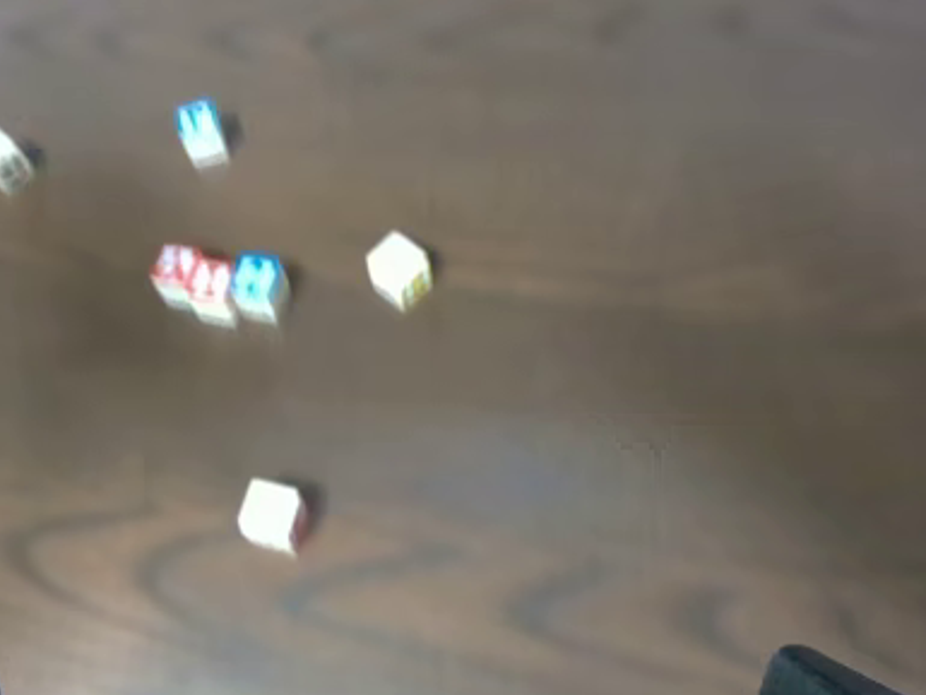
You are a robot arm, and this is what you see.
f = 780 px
### Can you estimate how wide the cube near (400, 260) actually is, in meters?
0.046 m

### What distance separates the cube near (400, 260) from the camera, in meters?
0.524 m

### Estimate the distance between the camera and the blue-and-white block near (200, 128). I need it in meters.
0.597 m

